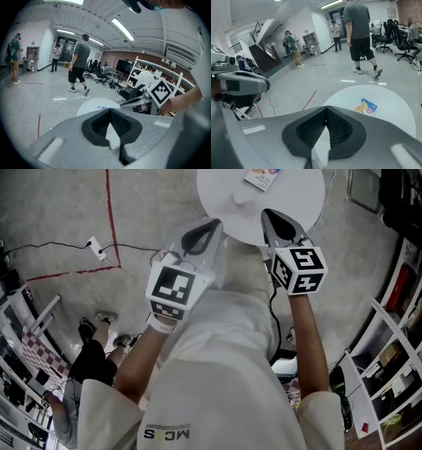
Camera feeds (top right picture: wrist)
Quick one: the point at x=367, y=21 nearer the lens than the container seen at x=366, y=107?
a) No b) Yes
a)

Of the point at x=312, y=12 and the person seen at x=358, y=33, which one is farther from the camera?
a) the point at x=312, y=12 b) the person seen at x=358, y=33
a)

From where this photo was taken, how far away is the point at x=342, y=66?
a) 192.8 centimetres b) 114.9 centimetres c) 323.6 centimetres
a)

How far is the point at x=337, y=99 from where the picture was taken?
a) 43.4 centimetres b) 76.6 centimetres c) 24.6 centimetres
a)

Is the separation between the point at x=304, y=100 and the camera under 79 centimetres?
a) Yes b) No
b)

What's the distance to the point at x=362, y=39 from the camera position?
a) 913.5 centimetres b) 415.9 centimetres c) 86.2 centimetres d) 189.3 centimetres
c)

